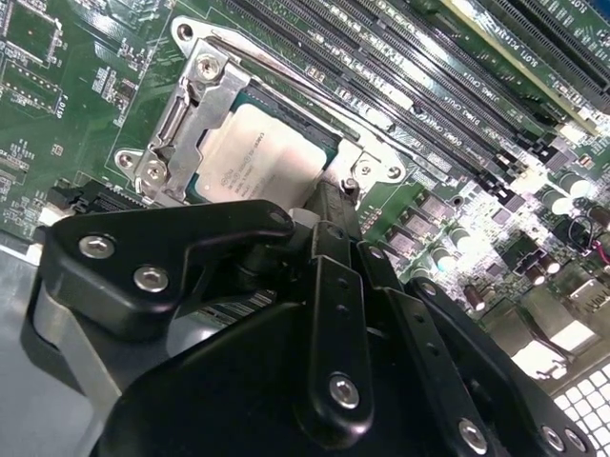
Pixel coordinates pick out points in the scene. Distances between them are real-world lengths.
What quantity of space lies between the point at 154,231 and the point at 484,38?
127 mm

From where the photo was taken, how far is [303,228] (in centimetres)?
12.2

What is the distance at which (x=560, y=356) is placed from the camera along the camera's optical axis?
0.559 ft

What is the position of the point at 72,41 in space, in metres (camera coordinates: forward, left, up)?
(0.134, 0.083, 0.066)

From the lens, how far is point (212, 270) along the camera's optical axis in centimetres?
10.1

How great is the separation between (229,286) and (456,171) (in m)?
0.107

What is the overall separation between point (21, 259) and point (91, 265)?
13.5cm

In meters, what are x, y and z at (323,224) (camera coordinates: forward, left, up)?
(0.125, -0.007, 0.001)

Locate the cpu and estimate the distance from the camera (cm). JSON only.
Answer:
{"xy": [258, 157], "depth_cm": 14.7}

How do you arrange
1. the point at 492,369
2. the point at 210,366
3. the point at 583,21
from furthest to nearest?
the point at 583,21 > the point at 492,369 > the point at 210,366

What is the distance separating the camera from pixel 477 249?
0.178 m

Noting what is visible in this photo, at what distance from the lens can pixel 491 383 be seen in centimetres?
9.1

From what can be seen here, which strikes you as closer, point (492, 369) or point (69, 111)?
point (492, 369)

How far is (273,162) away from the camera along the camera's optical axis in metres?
0.147

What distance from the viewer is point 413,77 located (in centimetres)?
13.8

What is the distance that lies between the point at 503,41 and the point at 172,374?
0.148 m

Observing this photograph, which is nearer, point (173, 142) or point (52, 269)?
point (52, 269)

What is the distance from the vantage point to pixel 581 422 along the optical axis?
0.160 meters
